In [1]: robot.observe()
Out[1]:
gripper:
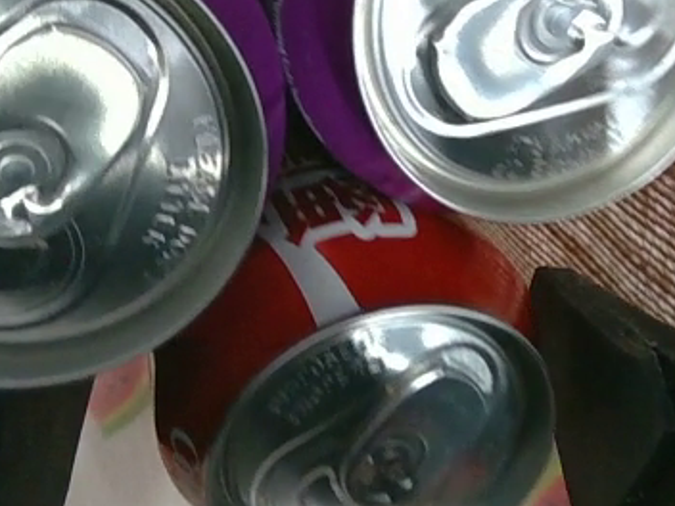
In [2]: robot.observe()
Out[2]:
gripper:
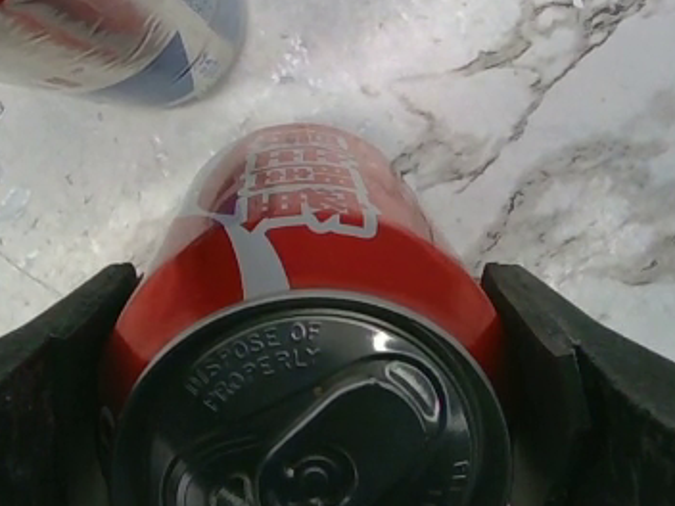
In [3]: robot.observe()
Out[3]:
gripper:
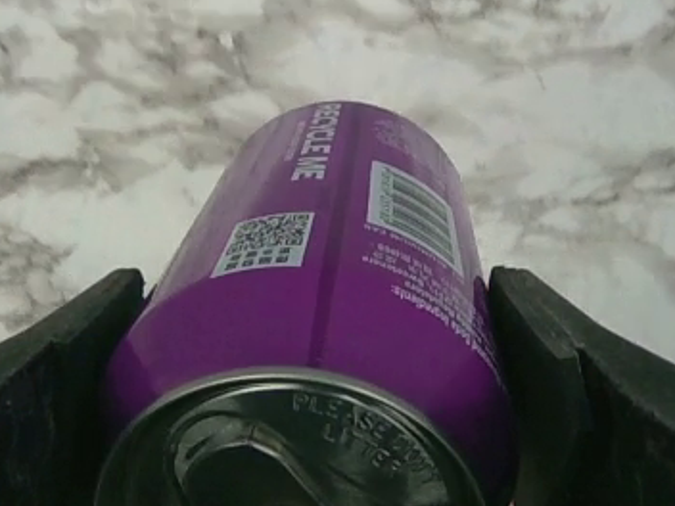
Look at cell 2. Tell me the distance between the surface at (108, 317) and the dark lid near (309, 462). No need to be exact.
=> Around 43 mm, point to point.
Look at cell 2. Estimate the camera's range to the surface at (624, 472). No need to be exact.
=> Around 81 mm.
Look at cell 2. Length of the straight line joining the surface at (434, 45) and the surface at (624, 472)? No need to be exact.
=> I'd say 152 mm.
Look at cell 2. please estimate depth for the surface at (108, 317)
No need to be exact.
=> 122 mm from the camera.
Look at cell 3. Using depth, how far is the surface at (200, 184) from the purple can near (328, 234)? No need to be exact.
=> It comes to 353 mm.
